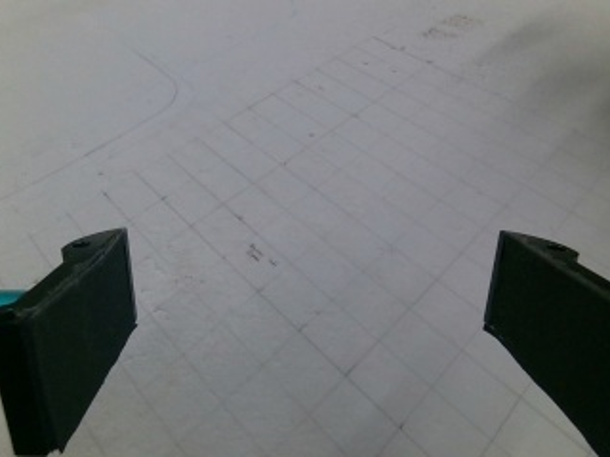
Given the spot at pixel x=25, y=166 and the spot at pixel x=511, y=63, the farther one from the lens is the spot at pixel x=511, y=63.
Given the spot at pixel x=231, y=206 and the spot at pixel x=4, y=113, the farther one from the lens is the spot at pixel x=4, y=113.
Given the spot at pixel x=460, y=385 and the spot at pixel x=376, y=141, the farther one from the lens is the spot at pixel x=376, y=141.
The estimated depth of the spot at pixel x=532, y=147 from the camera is 0.240 meters.
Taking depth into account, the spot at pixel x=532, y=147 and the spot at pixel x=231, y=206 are 0.170 meters apart.
